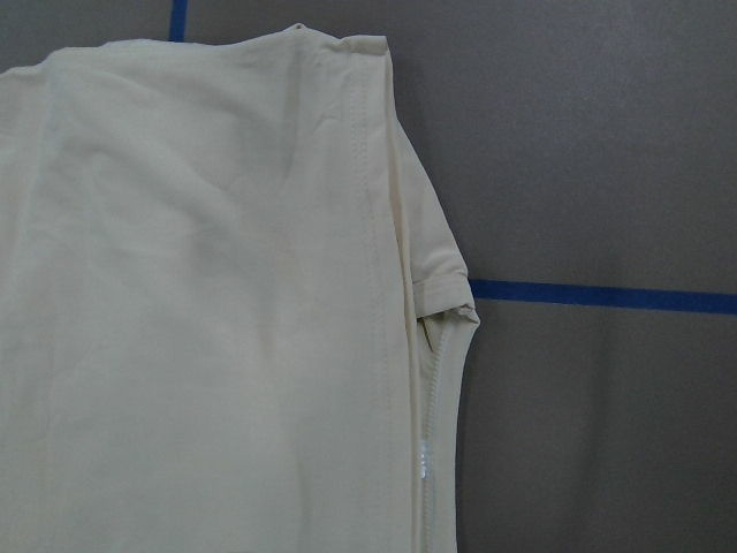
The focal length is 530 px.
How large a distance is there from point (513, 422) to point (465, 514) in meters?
0.053

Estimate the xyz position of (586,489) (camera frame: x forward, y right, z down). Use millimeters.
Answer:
(266, 108, 107)

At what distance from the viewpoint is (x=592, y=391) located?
0.884ft

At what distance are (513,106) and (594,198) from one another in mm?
66

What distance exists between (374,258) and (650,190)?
146mm

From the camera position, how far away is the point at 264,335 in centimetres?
29.3

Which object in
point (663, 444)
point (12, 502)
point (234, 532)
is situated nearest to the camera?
point (663, 444)

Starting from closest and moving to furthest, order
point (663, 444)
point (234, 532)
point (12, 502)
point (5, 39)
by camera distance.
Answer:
point (663, 444) < point (234, 532) < point (12, 502) < point (5, 39)

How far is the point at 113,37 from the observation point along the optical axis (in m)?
0.334

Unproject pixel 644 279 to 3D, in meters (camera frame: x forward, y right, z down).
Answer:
(0.270, 0.139, 0.002)

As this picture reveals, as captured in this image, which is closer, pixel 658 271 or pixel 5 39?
pixel 658 271

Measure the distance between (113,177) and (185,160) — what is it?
0.156 feet

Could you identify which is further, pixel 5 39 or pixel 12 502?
pixel 5 39

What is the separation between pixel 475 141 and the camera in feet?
0.953

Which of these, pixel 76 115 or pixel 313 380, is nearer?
pixel 313 380

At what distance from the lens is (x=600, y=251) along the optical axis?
275mm

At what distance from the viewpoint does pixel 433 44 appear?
0.983 ft

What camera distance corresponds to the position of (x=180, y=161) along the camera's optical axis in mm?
309

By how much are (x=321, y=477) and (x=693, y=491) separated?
184 millimetres

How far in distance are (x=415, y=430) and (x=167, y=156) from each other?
20.9cm

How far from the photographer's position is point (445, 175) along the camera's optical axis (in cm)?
29.2

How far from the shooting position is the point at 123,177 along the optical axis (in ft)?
1.033

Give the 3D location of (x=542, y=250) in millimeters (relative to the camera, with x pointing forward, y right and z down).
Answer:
(280, 91, -13)
